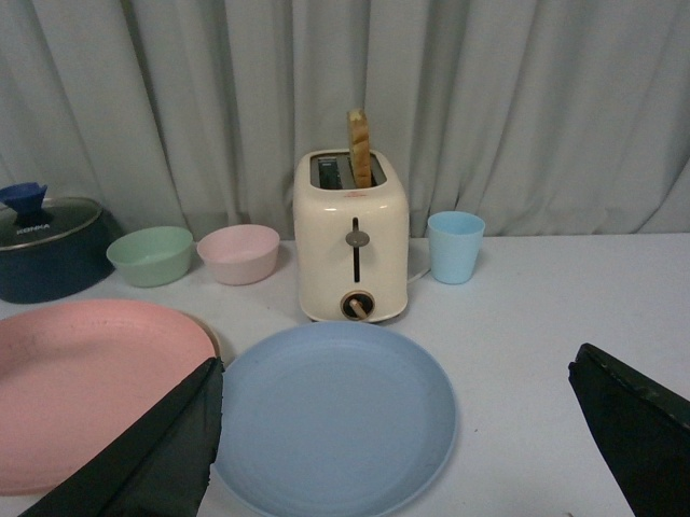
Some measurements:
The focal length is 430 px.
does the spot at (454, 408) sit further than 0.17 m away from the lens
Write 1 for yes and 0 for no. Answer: 1
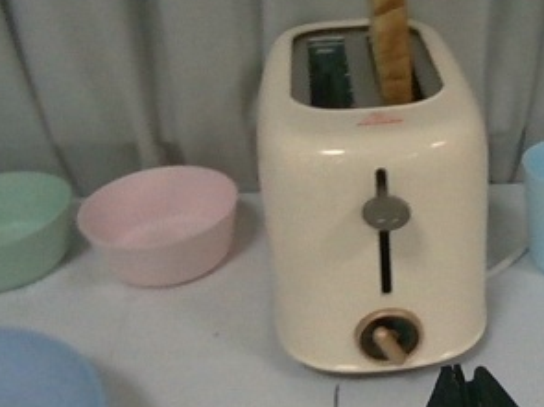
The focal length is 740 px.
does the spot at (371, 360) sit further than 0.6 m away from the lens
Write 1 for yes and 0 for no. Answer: 0
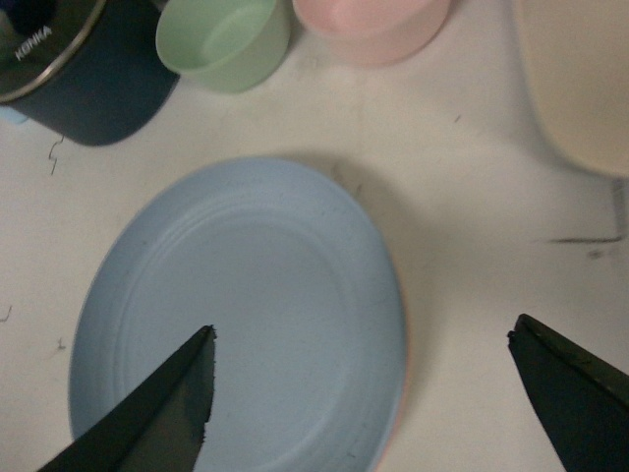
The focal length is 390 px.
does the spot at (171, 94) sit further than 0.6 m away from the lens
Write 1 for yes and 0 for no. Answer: 0
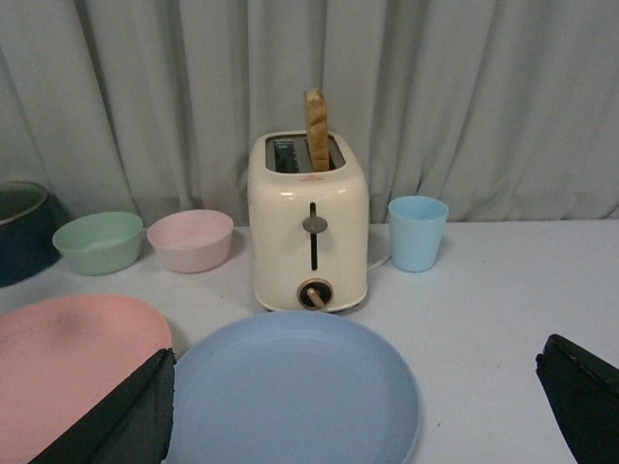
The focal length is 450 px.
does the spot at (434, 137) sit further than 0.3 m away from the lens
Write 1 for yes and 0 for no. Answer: 1
